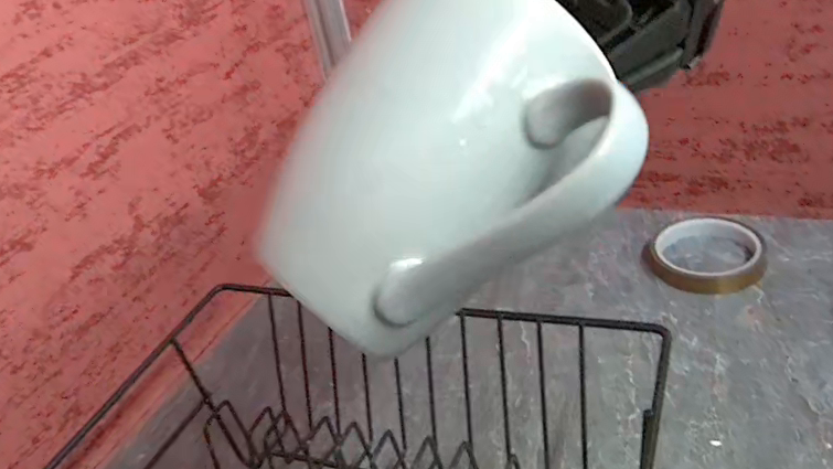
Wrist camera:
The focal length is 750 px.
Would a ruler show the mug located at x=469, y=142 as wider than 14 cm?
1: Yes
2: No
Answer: 2: No
